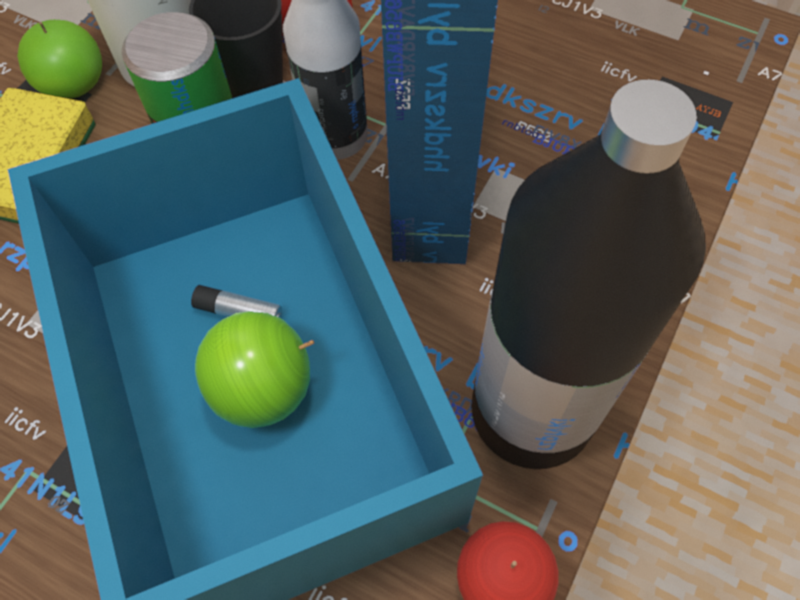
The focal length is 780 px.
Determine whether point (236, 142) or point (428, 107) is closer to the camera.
point (428, 107)
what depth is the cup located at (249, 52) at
24.5 inches
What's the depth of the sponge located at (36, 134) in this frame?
25.1 inches
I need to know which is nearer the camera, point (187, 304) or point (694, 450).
point (187, 304)
